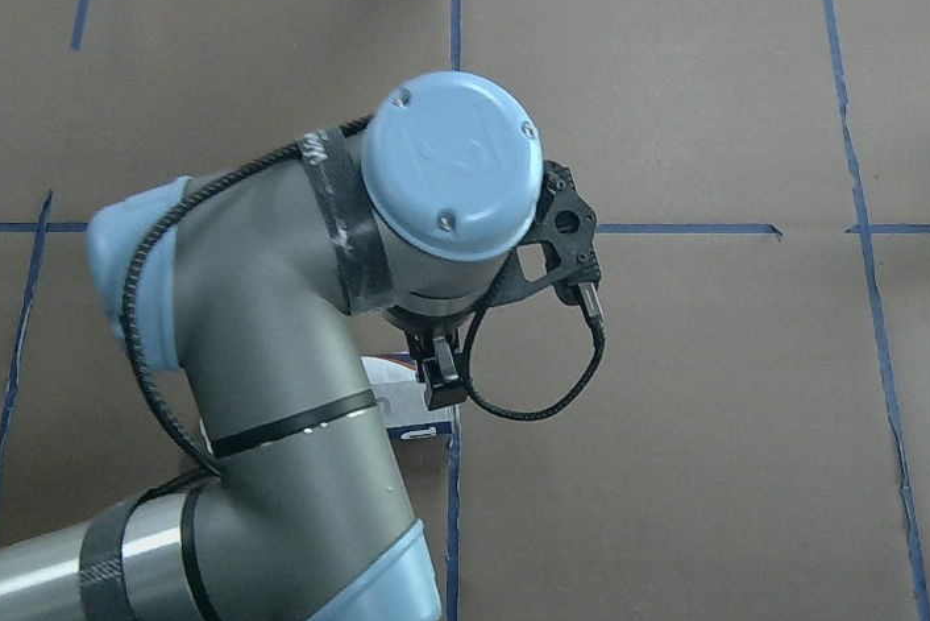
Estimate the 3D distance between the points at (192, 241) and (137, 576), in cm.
14.2
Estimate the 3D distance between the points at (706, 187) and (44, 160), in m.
0.663
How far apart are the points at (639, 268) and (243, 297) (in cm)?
57.2
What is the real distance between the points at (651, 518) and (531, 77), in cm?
47.0
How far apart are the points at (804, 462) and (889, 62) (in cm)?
45.0
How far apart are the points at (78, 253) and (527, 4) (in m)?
0.529
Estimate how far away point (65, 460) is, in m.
0.815
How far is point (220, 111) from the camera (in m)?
0.940
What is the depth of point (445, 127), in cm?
37.8
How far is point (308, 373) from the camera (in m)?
0.381
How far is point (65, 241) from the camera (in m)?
0.889
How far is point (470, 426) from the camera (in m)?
0.826
